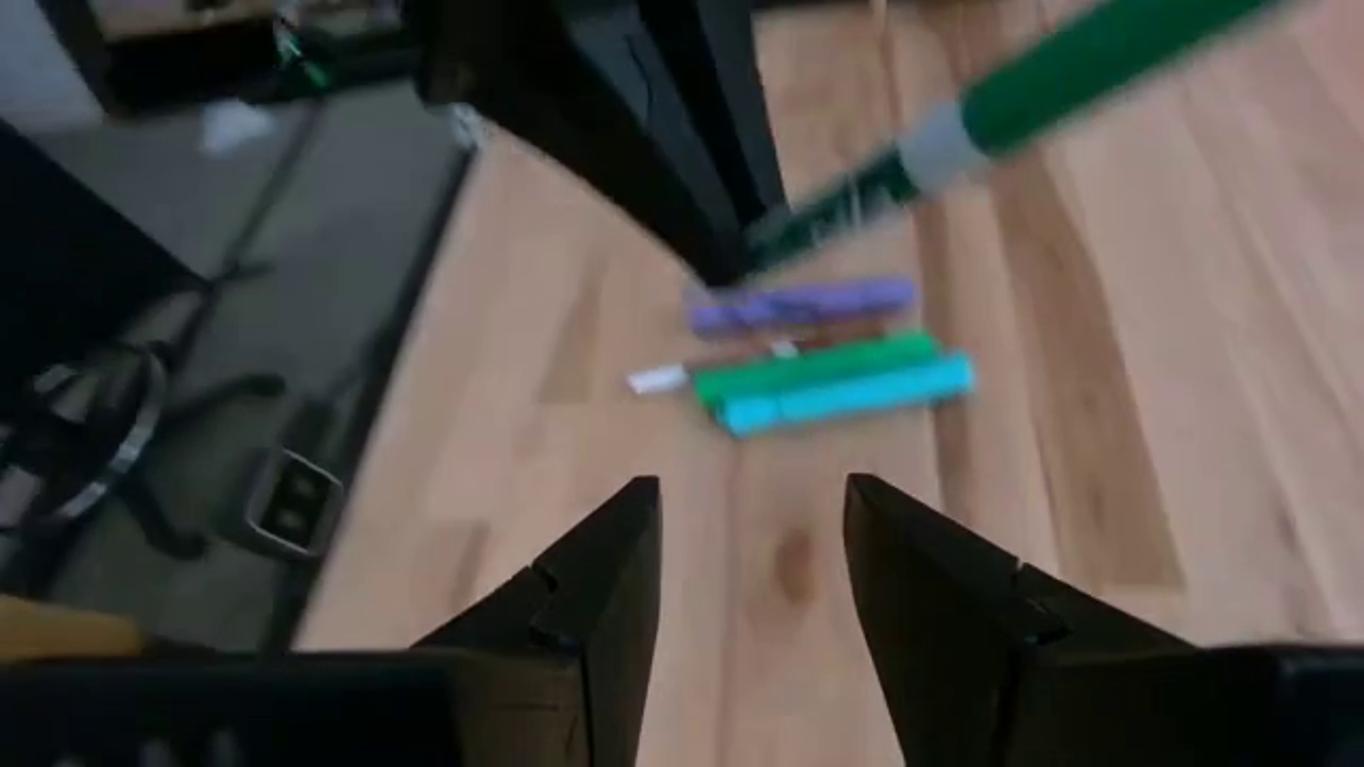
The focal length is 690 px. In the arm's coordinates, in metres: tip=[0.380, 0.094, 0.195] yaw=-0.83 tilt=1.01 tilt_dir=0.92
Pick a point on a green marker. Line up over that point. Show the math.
Green marker: at (1049, 92)
Where the gripper would land: (865, 725)
Offset right in the image ≈ 0.045 m
Offset up in the image ≈ 0.025 m
Image right, in the arm's axes = (cos(yaw), sin(yaw)) = (cos(-0.83), sin(-0.83)) = (0.675, -0.738)
Image up, in the arm's axes = (-sin(yaw), cos(yaw)) = (0.738, 0.675)
Move = offset right * image right + offset up * image up = 0.045 * (0.675, -0.738) + 0.025 * (0.738, 0.675) = (0.049, -0.016) m
New position = tip + move = (0.380, 0.094) + (0.049, -0.016) = (0.429, 0.078) m
Length of the move = sqrt(0.049^2 + (-0.016)^2) = 0.052 m
Lined up to begin with (within 0.02 m)? 0.052 >= 0.02, so no
